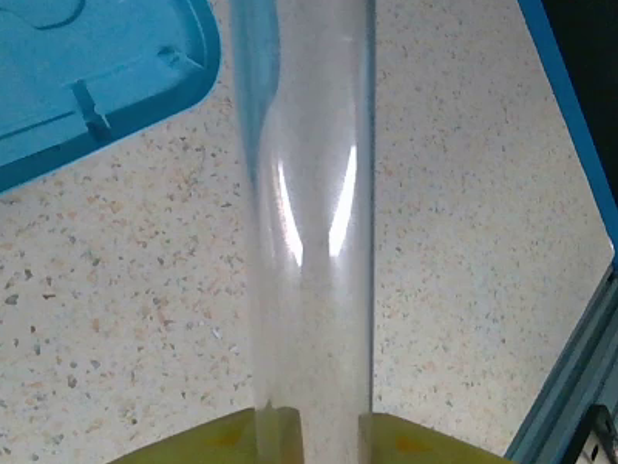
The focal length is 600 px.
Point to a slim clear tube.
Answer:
(309,164)

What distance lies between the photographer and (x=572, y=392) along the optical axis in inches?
17.85

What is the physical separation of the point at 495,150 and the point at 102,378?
1.076 ft

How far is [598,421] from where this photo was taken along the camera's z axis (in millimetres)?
456

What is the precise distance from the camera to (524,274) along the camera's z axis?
0.436 m

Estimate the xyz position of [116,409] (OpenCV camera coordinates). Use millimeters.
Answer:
(-68, 63, 213)

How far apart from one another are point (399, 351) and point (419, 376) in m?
0.021

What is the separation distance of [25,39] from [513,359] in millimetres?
342

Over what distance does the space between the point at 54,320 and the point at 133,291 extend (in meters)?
0.031

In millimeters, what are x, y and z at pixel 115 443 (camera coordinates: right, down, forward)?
(-68, 74, 211)

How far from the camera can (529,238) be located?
0.450 meters

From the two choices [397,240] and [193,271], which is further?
[397,240]

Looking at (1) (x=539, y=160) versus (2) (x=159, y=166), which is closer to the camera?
(2) (x=159, y=166)

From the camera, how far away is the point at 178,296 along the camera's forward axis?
23.9 cm

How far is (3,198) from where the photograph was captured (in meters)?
0.200

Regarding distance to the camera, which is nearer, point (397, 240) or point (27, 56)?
point (27, 56)

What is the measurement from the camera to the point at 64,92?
215 mm

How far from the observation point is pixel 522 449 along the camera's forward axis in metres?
0.391
